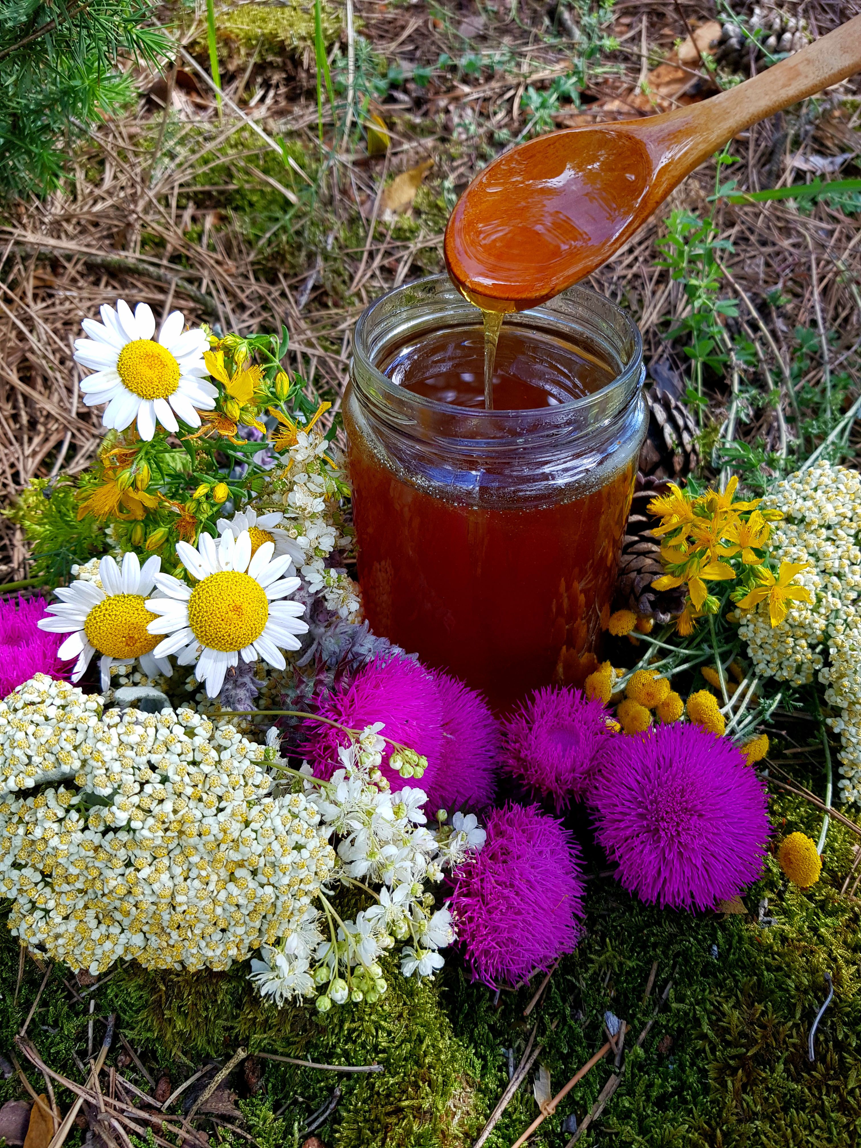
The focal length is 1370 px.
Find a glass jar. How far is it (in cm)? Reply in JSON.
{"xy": [491, 499], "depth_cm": 35.8}
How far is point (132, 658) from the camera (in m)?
0.348
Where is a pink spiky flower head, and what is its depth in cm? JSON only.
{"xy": [681, 816], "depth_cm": 35.2}
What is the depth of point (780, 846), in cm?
38.0
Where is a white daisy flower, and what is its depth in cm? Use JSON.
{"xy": [227, 607], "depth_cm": 32.5}
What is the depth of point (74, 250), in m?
0.495
